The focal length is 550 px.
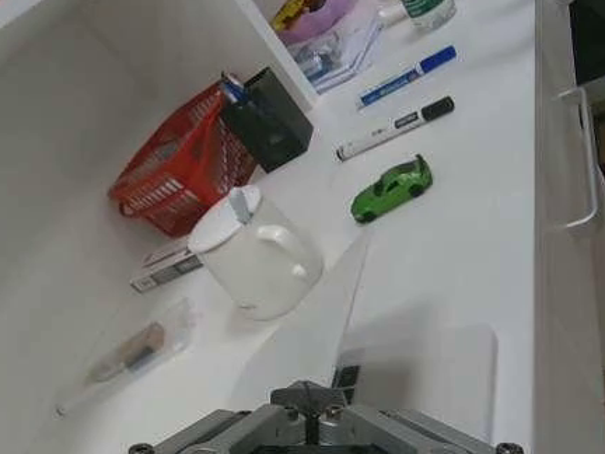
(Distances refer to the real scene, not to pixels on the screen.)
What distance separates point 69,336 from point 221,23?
1.787 ft

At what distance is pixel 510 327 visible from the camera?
0.349 m

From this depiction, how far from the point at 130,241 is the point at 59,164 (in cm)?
16.0

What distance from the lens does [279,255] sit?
20.15 inches

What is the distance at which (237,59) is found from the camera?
94.1 centimetres

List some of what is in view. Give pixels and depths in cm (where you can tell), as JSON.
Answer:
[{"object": "black pen", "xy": [395, 131]}, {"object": "tiny green toy car", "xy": [391, 188], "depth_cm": 54.4}, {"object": "blue pen", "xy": [405, 74]}]

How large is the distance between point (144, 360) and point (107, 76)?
1.874 feet

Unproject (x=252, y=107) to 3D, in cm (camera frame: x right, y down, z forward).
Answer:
(-7.1, -16.8, 78.9)

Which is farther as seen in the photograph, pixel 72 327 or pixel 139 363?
pixel 72 327

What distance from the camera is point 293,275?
20.38 inches

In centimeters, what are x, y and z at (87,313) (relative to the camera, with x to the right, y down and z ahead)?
(-31.4, 12.6, 78.0)

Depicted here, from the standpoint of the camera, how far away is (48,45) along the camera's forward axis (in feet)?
2.848

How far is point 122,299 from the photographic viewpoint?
0.832m

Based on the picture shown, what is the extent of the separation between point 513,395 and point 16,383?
2.039 feet

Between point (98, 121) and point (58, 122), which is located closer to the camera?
point (58, 122)

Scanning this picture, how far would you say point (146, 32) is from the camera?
97.0 centimetres

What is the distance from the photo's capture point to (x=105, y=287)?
0.817 metres

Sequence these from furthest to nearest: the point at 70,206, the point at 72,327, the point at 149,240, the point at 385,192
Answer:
the point at 149,240, the point at 70,206, the point at 72,327, the point at 385,192
